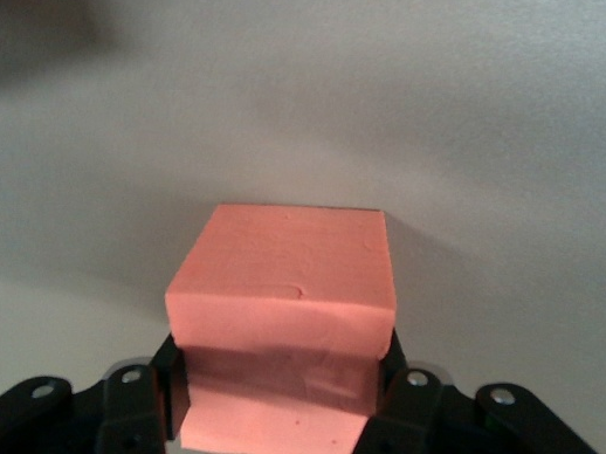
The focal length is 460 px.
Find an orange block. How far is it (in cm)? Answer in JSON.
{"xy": [281, 295], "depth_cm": 11.6}
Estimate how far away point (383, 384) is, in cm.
12.3
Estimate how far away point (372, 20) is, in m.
0.14
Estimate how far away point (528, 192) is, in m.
0.16
